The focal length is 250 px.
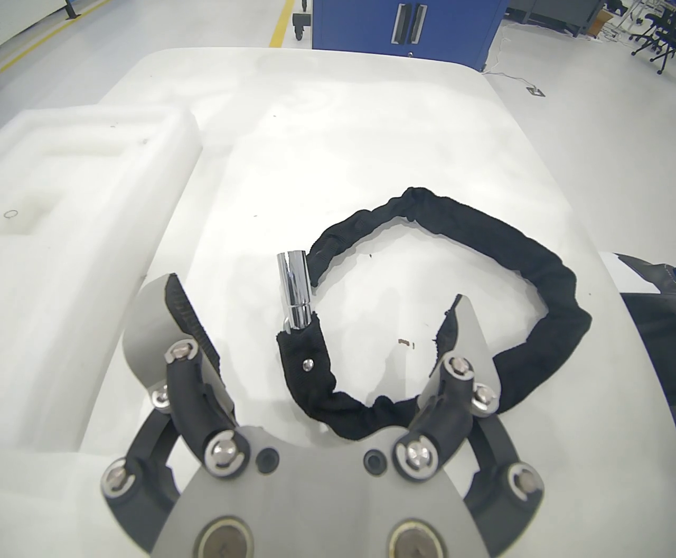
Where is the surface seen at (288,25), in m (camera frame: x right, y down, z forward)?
(-0.309, -2.287, 2.100)

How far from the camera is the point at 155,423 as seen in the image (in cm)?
7.5

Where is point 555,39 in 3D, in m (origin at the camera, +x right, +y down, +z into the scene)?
(2.741, -2.878, 2.581)

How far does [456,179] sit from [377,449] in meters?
0.291

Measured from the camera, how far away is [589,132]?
5.165ft

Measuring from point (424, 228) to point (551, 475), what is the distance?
7.71 inches

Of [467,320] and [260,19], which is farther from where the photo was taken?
[260,19]

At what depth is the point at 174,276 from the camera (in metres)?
0.105

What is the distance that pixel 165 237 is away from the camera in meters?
0.217

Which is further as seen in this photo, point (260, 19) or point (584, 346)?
point (260, 19)

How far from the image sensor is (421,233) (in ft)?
0.748

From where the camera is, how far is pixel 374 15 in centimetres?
74.5

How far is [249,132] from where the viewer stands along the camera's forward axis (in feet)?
0.977

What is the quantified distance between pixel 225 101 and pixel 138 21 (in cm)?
337.5

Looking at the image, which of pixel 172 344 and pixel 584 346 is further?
pixel 584 346

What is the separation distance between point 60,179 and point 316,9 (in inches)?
37.68

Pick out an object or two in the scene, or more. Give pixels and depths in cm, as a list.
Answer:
- lock [294, 290]: 15.4 cm

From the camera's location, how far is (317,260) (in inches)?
7.37
